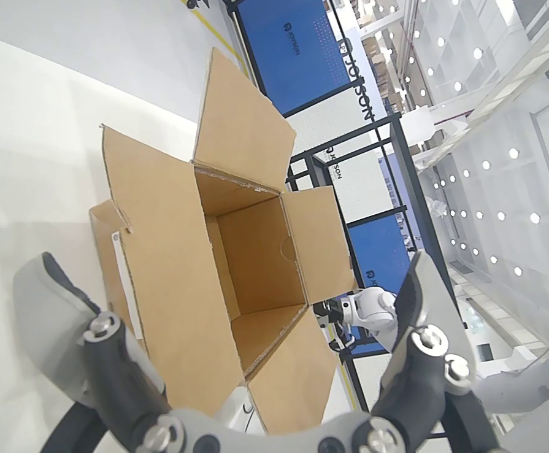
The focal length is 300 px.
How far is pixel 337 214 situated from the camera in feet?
2.039

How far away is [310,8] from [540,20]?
3.195 metres

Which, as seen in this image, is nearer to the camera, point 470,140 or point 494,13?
point 494,13

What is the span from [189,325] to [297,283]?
35.6cm

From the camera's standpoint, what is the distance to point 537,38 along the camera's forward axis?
3641mm

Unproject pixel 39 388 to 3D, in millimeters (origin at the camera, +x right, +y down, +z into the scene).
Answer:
(-217, 148, 247)

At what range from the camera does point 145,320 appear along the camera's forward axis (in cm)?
17.9

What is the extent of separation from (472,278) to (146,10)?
6.977 metres

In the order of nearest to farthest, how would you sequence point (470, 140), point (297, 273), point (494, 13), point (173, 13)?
point (297, 273), point (173, 13), point (494, 13), point (470, 140)

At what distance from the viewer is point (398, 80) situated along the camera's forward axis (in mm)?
6170

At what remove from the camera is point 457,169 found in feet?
20.609

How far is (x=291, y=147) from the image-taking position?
565 mm

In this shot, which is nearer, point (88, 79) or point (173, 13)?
point (88, 79)

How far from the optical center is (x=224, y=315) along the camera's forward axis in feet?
0.919

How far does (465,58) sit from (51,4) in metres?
6.049

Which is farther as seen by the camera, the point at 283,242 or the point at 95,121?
the point at 283,242

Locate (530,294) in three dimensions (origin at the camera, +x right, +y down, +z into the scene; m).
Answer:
(4.681, 1.226, 5.154)

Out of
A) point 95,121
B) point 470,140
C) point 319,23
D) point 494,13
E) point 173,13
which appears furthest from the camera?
point 470,140

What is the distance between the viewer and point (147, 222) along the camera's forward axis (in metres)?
0.210

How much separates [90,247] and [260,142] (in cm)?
26.9

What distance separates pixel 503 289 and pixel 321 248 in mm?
6938

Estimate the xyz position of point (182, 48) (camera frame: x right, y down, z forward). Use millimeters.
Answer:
(-658, -1272, 2119)

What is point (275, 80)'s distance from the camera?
3283 millimetres
